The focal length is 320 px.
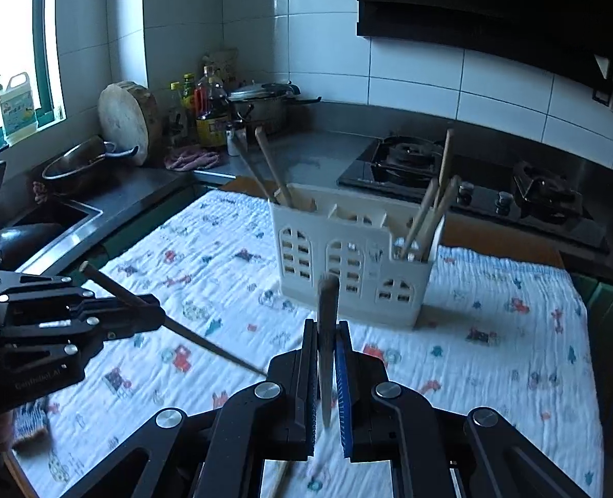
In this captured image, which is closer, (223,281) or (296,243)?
(296,243)

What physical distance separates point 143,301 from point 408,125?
1065mm

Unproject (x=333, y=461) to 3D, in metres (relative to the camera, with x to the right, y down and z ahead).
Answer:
(0.023, 0.196, 0.244)

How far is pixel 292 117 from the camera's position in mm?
1183

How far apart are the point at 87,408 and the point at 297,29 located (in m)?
1.274

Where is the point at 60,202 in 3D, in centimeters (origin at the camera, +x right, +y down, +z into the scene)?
(-75.9, -14.4, 75.0)

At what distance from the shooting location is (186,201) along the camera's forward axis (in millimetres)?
903

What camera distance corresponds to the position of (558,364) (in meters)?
0.298

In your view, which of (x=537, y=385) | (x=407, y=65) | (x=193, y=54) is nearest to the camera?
(x=537, y=385)

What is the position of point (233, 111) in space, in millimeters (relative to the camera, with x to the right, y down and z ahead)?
(-264, -491, 1039)

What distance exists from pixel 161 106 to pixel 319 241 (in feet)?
3.077

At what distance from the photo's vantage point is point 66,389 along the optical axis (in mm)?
286

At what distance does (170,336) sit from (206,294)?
87 millimetres

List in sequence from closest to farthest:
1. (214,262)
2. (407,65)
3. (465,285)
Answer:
(465,285), (214,262), (407,65)

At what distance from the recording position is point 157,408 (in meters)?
0.286

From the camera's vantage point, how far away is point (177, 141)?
3.099 feet

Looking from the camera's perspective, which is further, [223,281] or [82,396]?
[223,281]

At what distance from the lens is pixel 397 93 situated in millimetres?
996

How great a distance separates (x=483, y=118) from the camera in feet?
2.946

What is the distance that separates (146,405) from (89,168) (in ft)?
2.568

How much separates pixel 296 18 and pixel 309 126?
449 mm

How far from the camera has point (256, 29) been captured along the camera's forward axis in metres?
1.052

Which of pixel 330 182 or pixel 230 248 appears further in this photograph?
pixel 330 182
